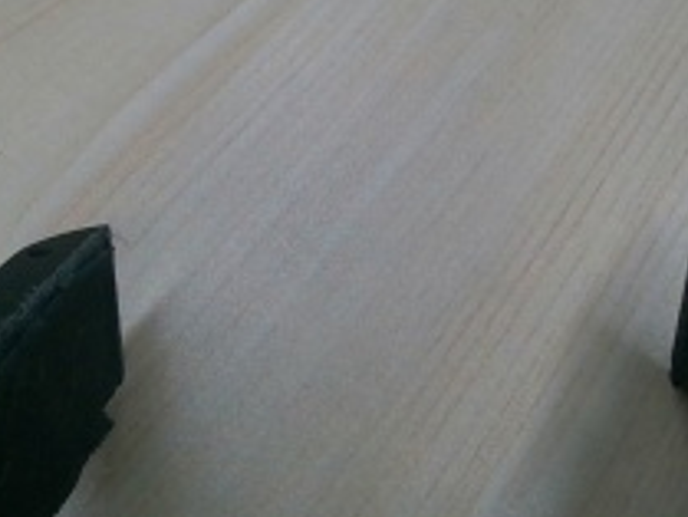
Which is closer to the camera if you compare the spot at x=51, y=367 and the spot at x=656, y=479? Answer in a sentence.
Comparing how far the spot at x=51, y=367 and the spot at x=656, y=479 are from the camera, the nearer is the spot at x=51, y=367.
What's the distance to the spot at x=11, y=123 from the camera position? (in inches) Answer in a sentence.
Along the camera's viewing axis, the spot at x=11, y=123 is 5.0 inches out.
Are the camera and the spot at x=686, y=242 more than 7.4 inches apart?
No
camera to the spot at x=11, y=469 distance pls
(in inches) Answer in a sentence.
The z-distance from the camera to the spot at x=11, y=469 is 2.7 inches.
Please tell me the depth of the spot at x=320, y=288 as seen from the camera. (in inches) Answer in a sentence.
The scene depth at the spot at x=320, y=288 is 4.5 inches.
